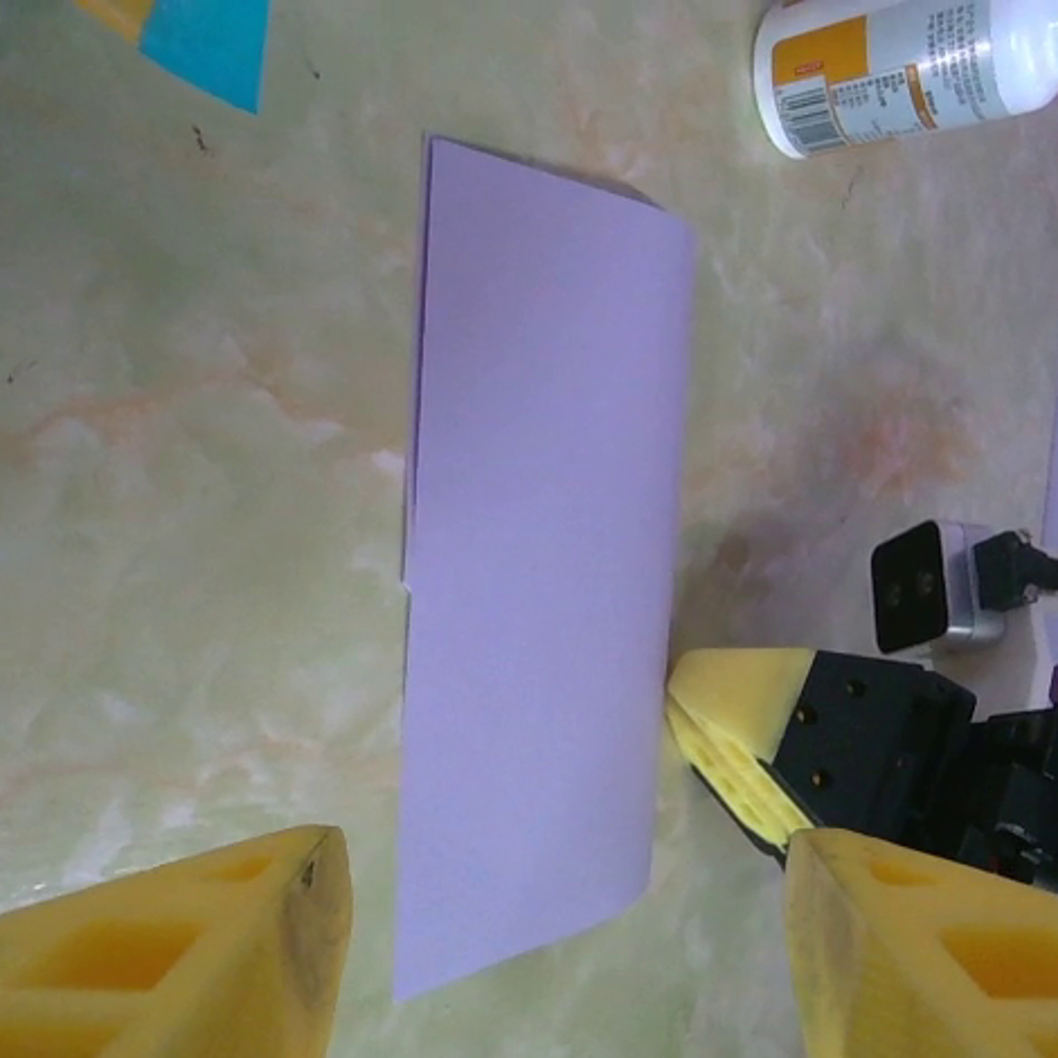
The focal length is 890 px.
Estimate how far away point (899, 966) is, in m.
0.065
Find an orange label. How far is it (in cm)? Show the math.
Pixel: (834, 50)
Edge pixels: (774, 53), (866, 48)
Apparent size = √((866 - 774)² + (53 - 48)²) = 92 px
Real size ≈ 2.9 cm
Distance from the camera = focal length × real size / apparent size = 890 × 2.9 / 92 = 28.1 cm
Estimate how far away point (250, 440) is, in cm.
16.8
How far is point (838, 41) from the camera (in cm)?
26.8
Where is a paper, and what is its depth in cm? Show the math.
Pixel: (552, 336)
Edge pixels: (517, 953), (562, 178)
Apparent size = √((562 - 517)² + (953 - 178)²) = 776 px
Real size ≈ 20.5 cm
Distance from the camera = focal length × real size / apparent size = 890 × 20.5 / 776 = 23.5 cm
